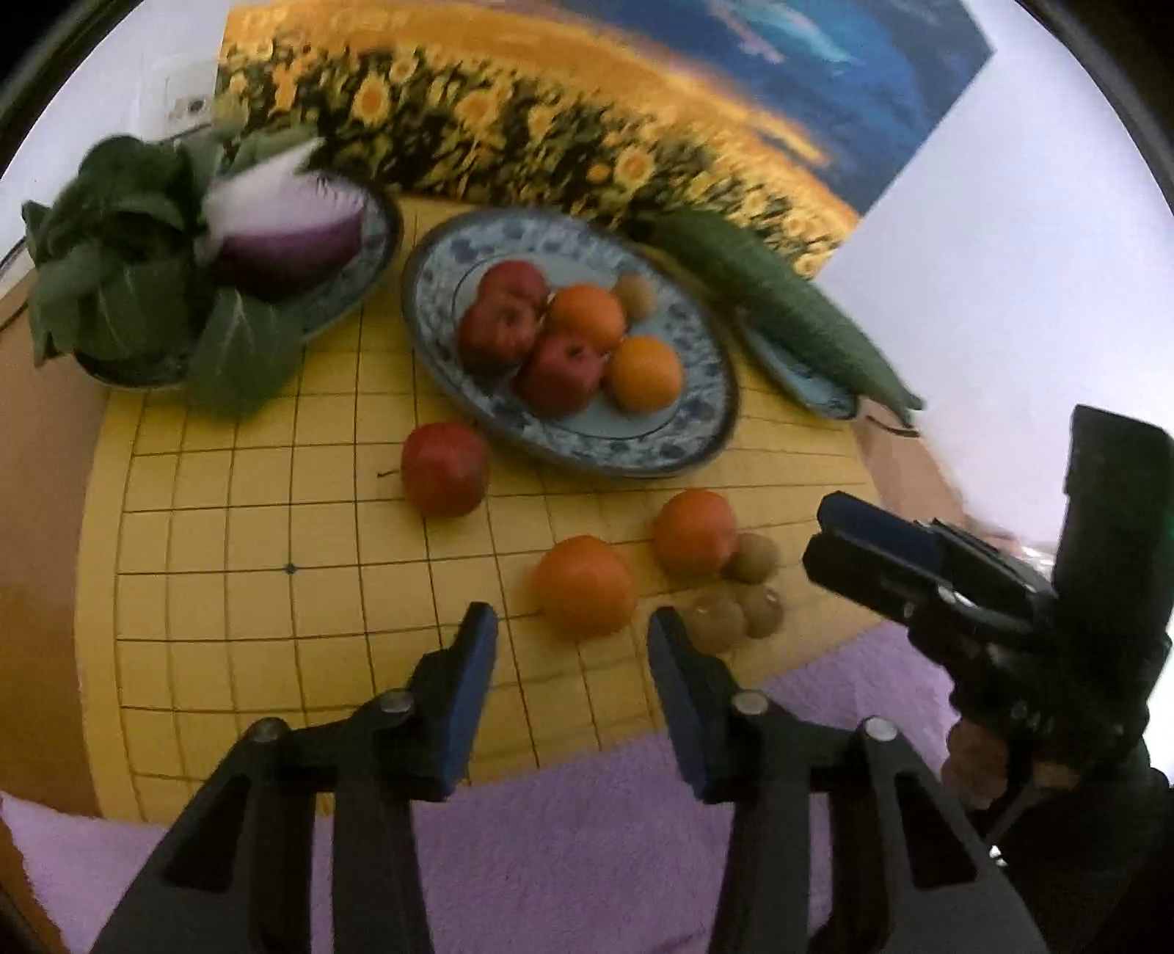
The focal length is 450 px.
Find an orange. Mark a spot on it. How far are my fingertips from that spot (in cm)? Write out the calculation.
Where the fingertips would meet: pixel (567, 616), depth ≈ 13.1 cm
Orange: pixel (585, 584), depth ≈ 13.6 cm
Forward = object depth - fingertip depth = 13.6 - 13.1 = 0.5 cm
Right of the fingertips ≈ 0.5 cm
Down from the fingertips ≈ -0.9 cm
Straight-line distance = √(forward² + right² + down²) = √(0.5² + 0.5² + (-0.9)²) = 1.1 cm
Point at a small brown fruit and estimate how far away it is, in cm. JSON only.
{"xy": [756, 561], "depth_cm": 18.1}
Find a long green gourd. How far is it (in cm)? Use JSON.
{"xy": [727, 256], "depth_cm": 23.5}
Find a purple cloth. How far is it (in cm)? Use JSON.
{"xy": [596, 853], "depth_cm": 11.9}
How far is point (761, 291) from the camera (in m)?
0.246
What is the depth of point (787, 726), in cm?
6.8
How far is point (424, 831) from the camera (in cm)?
10.4
